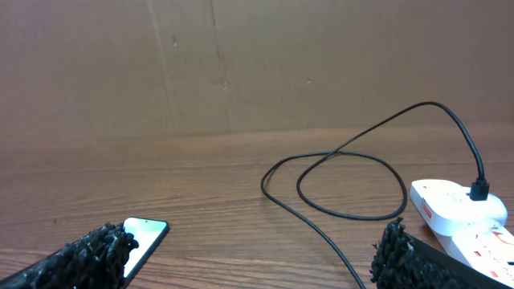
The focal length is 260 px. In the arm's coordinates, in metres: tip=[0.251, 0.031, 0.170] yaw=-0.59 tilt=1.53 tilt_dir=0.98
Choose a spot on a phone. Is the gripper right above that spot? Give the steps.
Phone: at (148, 229)
Spot straight below the gripper: below the picture
Error right in the picture ≈ -0.167 m
Error up in the picture ≈ 0.196 m
Picture right, in the arm's axes = (cos(yaw), sin(yaw)) = (cos(-0.59), sin(-0.59)) = (0.831, -0.556)
Picture up, in the arm's axes = (-sin(yaw), cos(yaw)) = (0.556, 0.831)
Move = error right × picture right + error up × picture up = -0.167 × (0.831, -0.556) + 0.196 × (0.556, 0.831) = (-0.030, 0.256) m
Target = tip + move = (0.251, 0.031) + (-0.030, 0.256) = (0.221, 0.287) m
Distance to move = √((-0.030)² + 0.256²) = 0.258 m
Lined up (within 0.02 m)? 0.258 ≥ 0.02, so no
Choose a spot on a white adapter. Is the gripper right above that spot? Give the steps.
White adapter: at (464, 221)
Spot straight below the gripper: below the picture
Error right in the picture ≈ 0.196 m
Error up in the picture ≈ 0.128 m
Picture right, in the arm's axes = (cos(yaw), sin(yaw)) = (cos(-0.59), sin(-0.59)) = (0.831, -0.556)
Picture up, in the arm's axes = (-sin(yaw), cos(yaw)) = (0.556, 0.831)
Move = error right × picture right + error up × picture up = 0.196 × (0.831, -0.556) + 0.128 × (0.556, 0.831) = (0.234, -0.003) m
Target = tip + move = (0.251, 0.031) + (0.234, -0.003) = (0.485, 0.028) m
Distance to move = √(0.234² + (-0.003)²) = 0.234 m
Lined up (within 0.02 m)? 0.234 ≥ 0.02, so no
